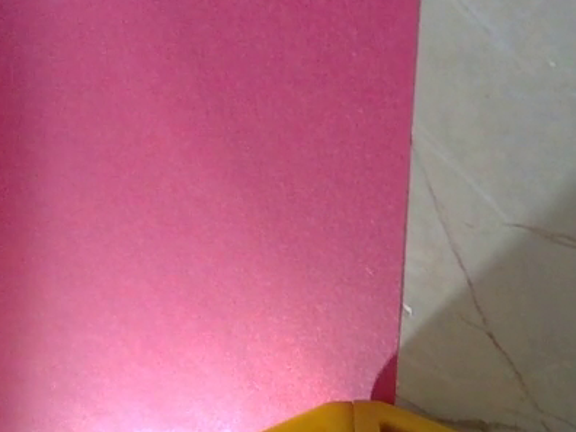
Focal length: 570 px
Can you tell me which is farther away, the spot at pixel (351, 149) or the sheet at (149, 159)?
sheet at (149, 159)
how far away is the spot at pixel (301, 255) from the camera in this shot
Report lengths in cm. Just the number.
8.8
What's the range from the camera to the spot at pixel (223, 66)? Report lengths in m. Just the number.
0.085
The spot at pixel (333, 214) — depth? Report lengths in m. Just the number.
0.081
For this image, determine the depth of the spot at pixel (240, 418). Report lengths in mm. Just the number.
113
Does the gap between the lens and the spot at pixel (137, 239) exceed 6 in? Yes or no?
No.
